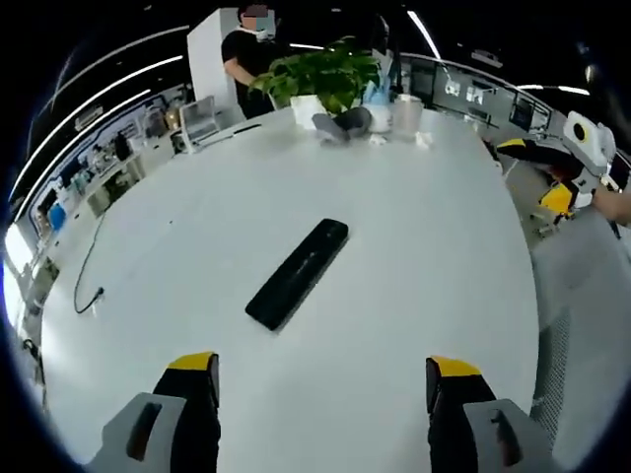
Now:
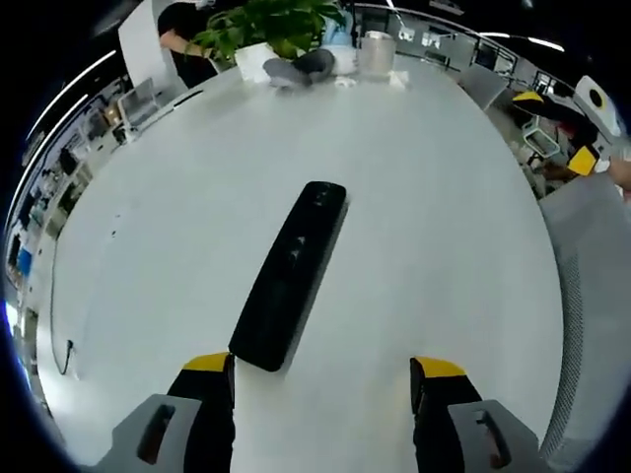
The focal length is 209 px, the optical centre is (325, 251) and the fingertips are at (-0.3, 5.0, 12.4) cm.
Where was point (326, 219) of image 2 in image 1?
[331, 244]
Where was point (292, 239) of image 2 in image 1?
[305, 253]
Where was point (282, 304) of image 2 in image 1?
[290, 289]
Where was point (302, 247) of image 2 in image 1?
[310, 259]
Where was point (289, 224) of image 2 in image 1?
[305, 243]
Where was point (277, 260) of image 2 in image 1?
[293, 262]
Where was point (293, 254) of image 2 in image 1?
[303, 262]
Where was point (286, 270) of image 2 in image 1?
[298, 271]
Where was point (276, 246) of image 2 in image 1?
[293, 255]
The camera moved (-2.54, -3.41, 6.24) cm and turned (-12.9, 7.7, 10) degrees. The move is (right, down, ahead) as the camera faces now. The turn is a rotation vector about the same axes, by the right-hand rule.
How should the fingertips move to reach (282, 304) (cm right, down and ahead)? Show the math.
Match in image 1: (290, 289)
Lens distortion: small
Corrected for the turn = (290, 289) rotated by (12.9, -7.7, -10) degrees = (264, 250)
Parallax in y = 250 - 304 = -54 px
Pixels from centre = 250 - 251 = -1 px
Depth = (focal length * move down - pixels from centre * move ahead) / parallax = (209 * (-3.41) - (-1) * 6.24) / (-54) = (-712.69 - (-6.24)) / (-54) = -706.45 / (-54) = 13.1 cm
Right of the camera = (x - centre x) * depth / focal length = (282 - 325) * 13.1 / 209 = -2.7 cm
Down from the camera = (y - centre y) * depth / focal length = (304 - 251) * 13.1 / 209 = 3.3 cm
Offset = (right, down, depth) - fingertips = (-2.7, 3.3, 13.1) - (-0.3, 5.0, 12.4) = (-2.4, -1.7, 0.7) cm
Between the fingers? maybe
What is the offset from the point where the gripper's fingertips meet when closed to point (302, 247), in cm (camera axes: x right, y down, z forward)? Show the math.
Match in image 1: (310, 259)
Lens distortion: small
Corrected for the turn = (310, 259) rotated by (12.9, -7.7, -10) degrees = (278, 216)
Parallax in y = 216 - 247 = -31 px
Pixels from centre = 216 - 251 = -35 px
Depth = (focal length * move down - pixels from centre * move ahead) / parallax = (209 * (-3.41) - (-35) * 6.24) / (-31) = (-712.69 - (-218.4)) / (-31) = -494.29 / (-31) = 15.9 cm
Right of the camera = (x - centre x) * depth / focal length = (302 - 325) * 15.9 / 209 = -1.7 cm
Down from the camera = (y - centre y) * depth / focal length = (247 - 251) * 15.9 / 209 = -0.3 cm
Offset = (right, down, depth) - fingertips = (-1.7, -0.3, 15.9) - (-0.3, 5.0, 12.4) = (-1.4, -5.3, 3.5) cm
Between the fingers? no
